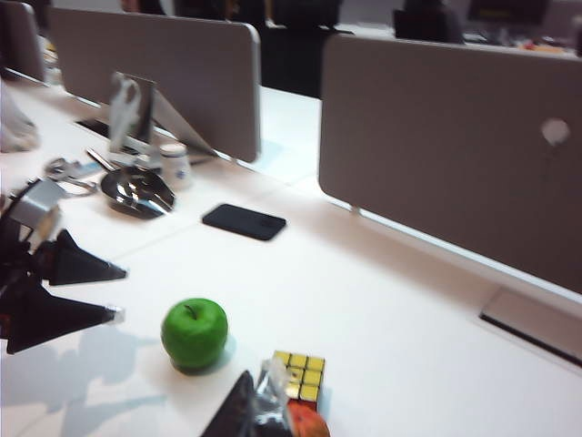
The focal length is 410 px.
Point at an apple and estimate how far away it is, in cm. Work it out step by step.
Pixel: (195, 334)
Opposite edges: (195, 298), (195, 374)
Apparent size = 374 - 298 = 76 px
Real size ≈ 9.3 cm
Distance = focal length × real size / apparent size = 410 × 9.3 / 76 = 50.2 cm
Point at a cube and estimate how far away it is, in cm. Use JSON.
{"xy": [300, 374], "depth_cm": 43.8}
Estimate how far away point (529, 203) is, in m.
0.611
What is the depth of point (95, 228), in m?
0.806
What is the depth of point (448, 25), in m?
2.419
